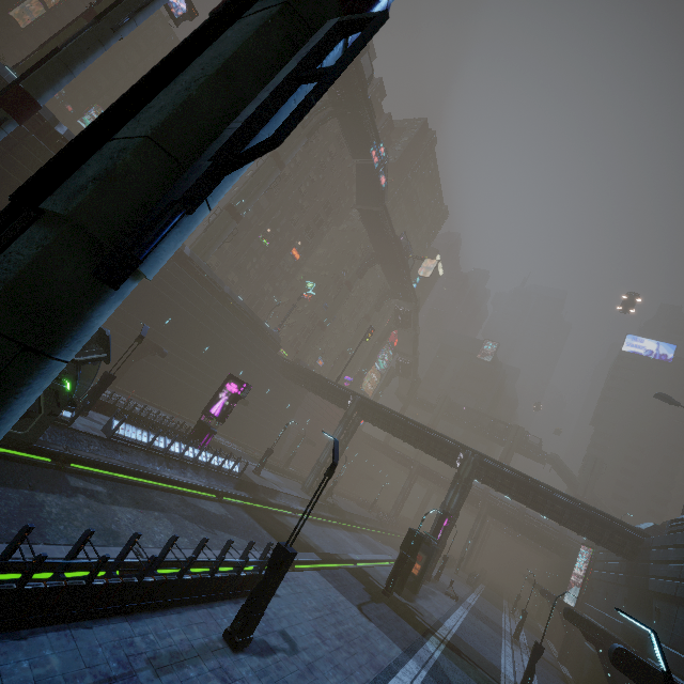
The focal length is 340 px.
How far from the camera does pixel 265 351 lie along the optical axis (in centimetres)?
4381

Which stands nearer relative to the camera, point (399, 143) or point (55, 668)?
point (55, 668)

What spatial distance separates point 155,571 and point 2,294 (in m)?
9.36

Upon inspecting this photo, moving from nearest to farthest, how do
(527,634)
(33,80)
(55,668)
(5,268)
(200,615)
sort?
(5,268)
(55,668)
(200,615)
(33,80)
(527,634)

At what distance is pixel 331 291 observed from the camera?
66250 millimetres

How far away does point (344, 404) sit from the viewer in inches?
1587

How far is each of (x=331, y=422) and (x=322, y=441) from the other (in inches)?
149

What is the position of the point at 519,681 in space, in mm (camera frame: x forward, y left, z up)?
(19781, -10292, -19627)

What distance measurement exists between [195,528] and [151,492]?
3.05m

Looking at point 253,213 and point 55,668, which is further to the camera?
point 253,213

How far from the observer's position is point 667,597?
1914 centimetres

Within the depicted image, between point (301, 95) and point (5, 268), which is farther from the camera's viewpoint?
point (301, 95)

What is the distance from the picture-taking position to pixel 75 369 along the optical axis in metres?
12.3

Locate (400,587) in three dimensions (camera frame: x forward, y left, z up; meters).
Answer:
(21.75, -3.70, -15.60)

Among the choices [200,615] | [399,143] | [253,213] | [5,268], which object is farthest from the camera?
[399,143]

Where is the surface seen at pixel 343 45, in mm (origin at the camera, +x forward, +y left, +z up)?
(3855, -18, 3343)

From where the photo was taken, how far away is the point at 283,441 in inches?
2073

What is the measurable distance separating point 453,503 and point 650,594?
13393 millimetres

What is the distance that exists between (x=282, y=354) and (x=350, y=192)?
32625 millimetres

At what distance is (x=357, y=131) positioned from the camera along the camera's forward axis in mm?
45188

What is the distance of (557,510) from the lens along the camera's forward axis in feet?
91.4

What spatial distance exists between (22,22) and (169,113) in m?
92.6

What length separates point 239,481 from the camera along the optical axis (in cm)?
2562
